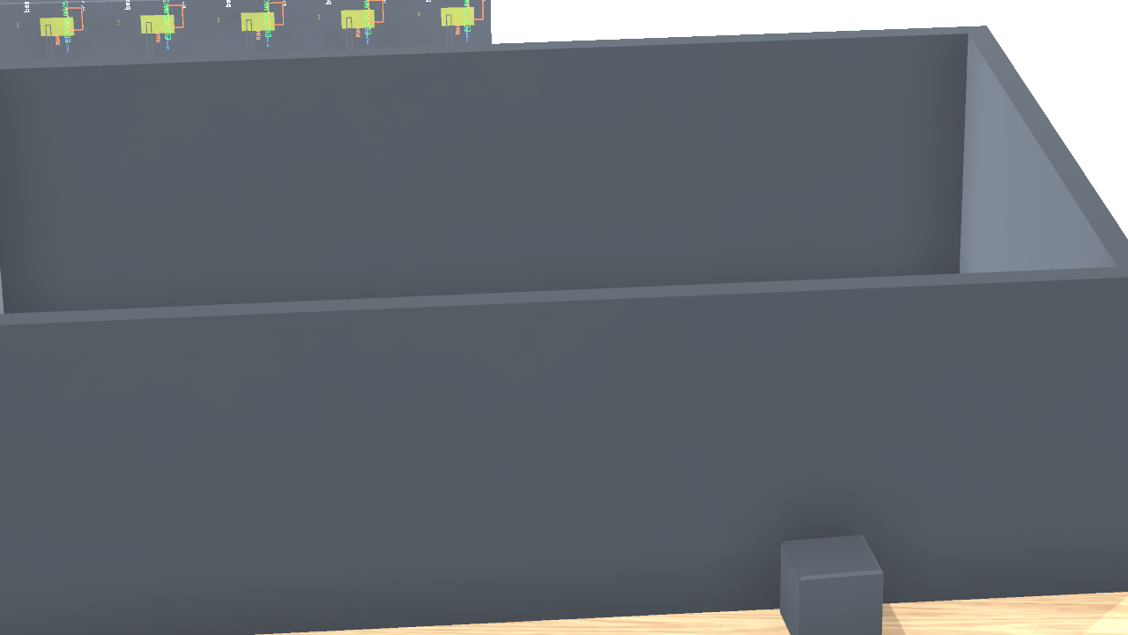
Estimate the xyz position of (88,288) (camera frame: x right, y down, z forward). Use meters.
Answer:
(-0.281, -0.017, 1.994)

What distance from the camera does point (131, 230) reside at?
78.04 inches

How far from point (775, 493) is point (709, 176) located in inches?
15.24

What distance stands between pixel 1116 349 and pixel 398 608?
1.224 feet

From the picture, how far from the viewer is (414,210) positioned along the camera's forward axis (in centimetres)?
199.2

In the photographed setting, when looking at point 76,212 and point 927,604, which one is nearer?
point 927,604

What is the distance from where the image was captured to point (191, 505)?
5.342ft

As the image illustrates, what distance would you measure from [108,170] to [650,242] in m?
0.323

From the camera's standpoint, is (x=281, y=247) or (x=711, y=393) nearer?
(x=711, y=393)

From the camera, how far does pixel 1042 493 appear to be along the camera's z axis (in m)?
1.665

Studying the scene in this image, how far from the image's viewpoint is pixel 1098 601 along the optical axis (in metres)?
1.680

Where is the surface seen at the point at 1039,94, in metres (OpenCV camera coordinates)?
(0.320, -0.150, 2.272)

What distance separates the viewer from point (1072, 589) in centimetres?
168.7

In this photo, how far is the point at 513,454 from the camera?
5.356 ft

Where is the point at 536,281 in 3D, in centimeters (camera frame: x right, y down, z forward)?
(-1.7, -2.1, 201.6)

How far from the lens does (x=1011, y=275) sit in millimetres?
1628

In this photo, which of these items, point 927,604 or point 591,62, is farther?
point 591,62

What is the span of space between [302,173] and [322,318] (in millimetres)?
392

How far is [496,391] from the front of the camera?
1.619m

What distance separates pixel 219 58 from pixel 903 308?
51.2 cm

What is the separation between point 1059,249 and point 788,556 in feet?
0.802
